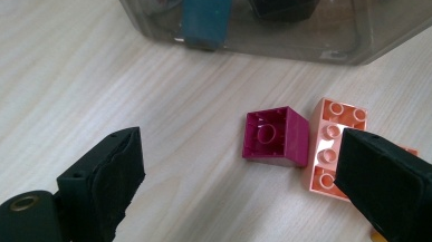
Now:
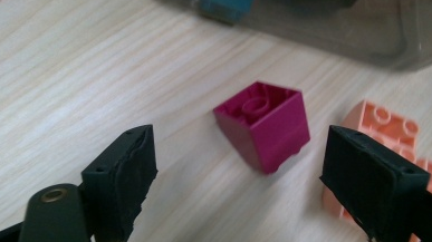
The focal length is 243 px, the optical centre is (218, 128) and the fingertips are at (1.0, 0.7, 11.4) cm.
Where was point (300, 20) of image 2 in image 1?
[269, 35]
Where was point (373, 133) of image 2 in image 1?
[331, 123]
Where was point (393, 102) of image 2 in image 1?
[353, 91]
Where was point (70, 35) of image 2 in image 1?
[90, 80]
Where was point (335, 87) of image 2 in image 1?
[303, 87]
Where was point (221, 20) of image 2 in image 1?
[204, 48]
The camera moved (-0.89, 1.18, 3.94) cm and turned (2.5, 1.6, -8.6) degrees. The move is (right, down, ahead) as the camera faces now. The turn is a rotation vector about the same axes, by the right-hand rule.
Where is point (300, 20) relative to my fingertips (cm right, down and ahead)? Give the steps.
Same point in image 1: (269, 35)
Lens distortion: small
With the camera's turn undone = (269, 35) rotated by (-2.5, -1.6, 8.6) degrees = (274, 55)
Disparity in y = 55 − 20 = 35 px
Pixels from centre = 55 − 128 = -73 px
Depth = (focal length × move down − pixels from centre × move ahead) / disparity = (243 × 1.18 − (-73) × 3.94) / 35 = (286.74 − (-287.62)) / 35 = 574.36 / 35 = 16.4 cm
Right of the camera = (x − centre x) × depth / focal length = (300 − 218) × 16.4 / 243 = 5.5 cm
Down from the camera = (y − centre y) × depth / focal length = (20 − 128) × 16.4 / 243 = -7.3 cm
From the fingertips = (right, down, depth) − fingertips = (5.5, -7.3, 16.4) − (1.0, 0.7, 11.4) = (4.5, -8.0, 5.0) cm
Would closing now pinch that exact spot? no
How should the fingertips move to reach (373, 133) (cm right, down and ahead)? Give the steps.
Same point in image 1: (331, 123)
Lens distortion: small
With the camera's turn undone = (331, 123) rotated by (-2.5, -1.6, 8.6) degrees = (322, 150)
Disparity in x = 322 − 373 = -51 px
Pixels from centre = 322 − 218 = 104 px
Depth = (focal length × move right − pixels from centre × move ahead) / disparity = (243 × (-0.89) − 104 × 3.94) / (-51) = (-216.27 − 409.76) / (-51) = -626.03 / (-51) = 12.3 cm
Right of the camera = (x − centre x) × depth / focal length = (373 − 218) × 12.3 / 243 = 7.8 cm
Down from the camera = (y − centre y) × depth / focal length = (133 − 128) × 12.3 / 243 = 0.3 cm
From the fingertips = (right, down, depth) − fingertips = (7.8, 0.3, 12.3) − (1.0, 0.7, 11.4) = (6.8, -0.4, 0.9) cm
Would closing now pinch that exact spot? no
